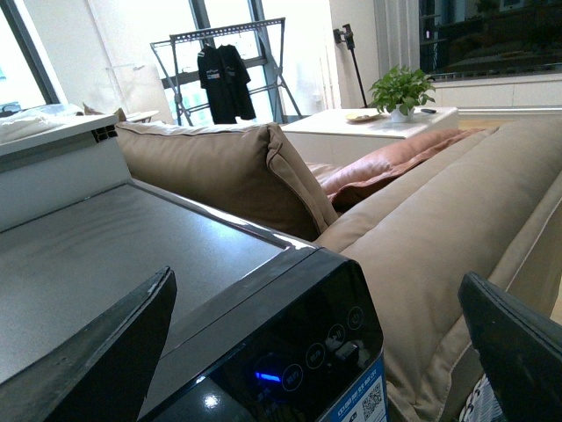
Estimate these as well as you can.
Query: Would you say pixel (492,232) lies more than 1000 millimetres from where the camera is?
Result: no
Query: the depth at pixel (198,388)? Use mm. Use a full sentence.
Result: The range from the camera to pixel (198,388) is 191 millimetres.
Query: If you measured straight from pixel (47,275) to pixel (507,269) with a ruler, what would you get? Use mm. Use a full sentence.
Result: The 3D distance between pixel (47,275) and pixel (507,269) comes to 612 millimetres.
